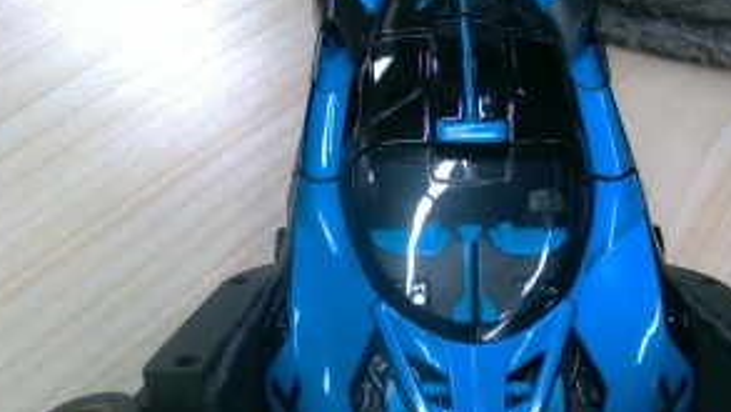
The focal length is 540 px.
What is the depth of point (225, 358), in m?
0.069
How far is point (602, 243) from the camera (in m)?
0.081
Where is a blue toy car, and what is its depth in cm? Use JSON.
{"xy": [480, 375], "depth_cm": 7.2}
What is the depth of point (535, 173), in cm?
8.2
